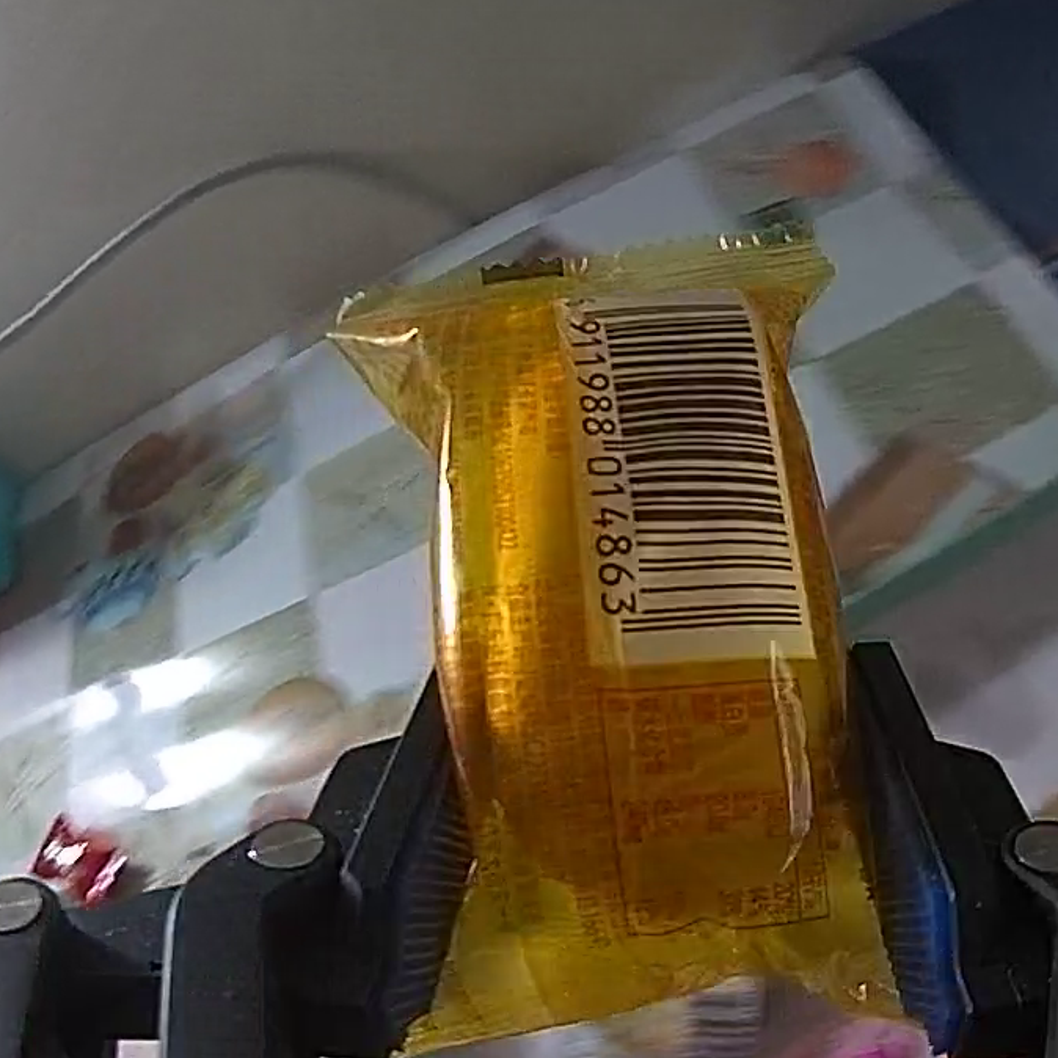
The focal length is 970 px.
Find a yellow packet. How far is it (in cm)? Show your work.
Pixel: (634, 595)
Endpoints: (436, 657), (838, 622)
Size in the image = sqrt((838 - 436)^2 + (657 - 622)^2) = 404 px
Physical size: about 4.3 cm
Depth = focal length * physical size / size in the image = 970 * 4.3 / 404 = 10.3 cm
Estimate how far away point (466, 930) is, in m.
0.093
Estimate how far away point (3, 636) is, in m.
0.379
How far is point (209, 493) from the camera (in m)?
0.387
